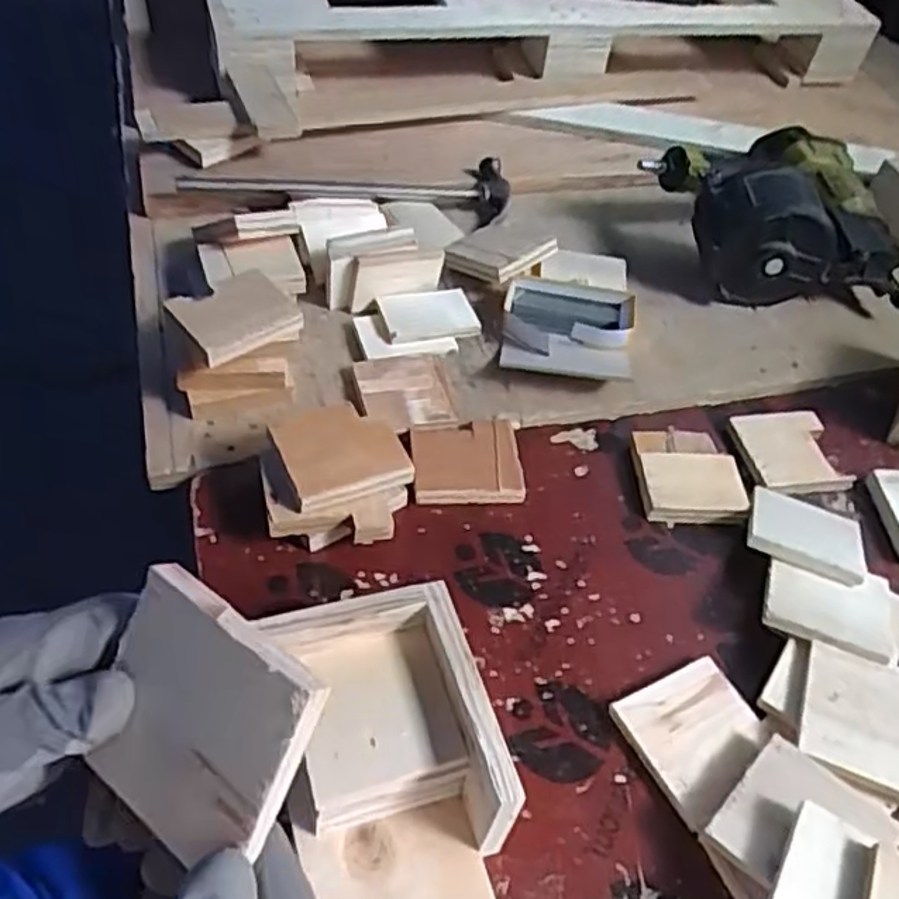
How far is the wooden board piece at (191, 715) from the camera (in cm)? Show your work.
Edges: (152, 566), (250, 862)
True size across the line of sight ≈ 11.5 cm
Size in pixels = sqrt((250 - 152)^2 + (862 - 566)^2) = 312 px
Focal length ≈ 840 px
Distance = focal length * true size / size in pixels = 840 * 11.5 / 312 = 31.0 cm
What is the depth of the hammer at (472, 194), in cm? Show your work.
Edges: (179, 188), (500, 165)
True size across the line of sight ≈ 35.0 cm
Size in pixels = sqrt((500 - 179)^2 + (188 - 165)^2) = 322 px
Distance = focal length * true size / size in pixels = 840 * 35.0 / 322 = 91.3 cm
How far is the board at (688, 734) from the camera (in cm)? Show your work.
Edges: (611, 702), (701, 831)
True size across the line of sight ≈ 10.7 cm
Size in pixels = sqrt((701 - 611)^2 + (831 - 702)^2) = 157 px
Distance = focal length * true size / size in pixels = 840 * 10.7 / 157 = 57.2 cm
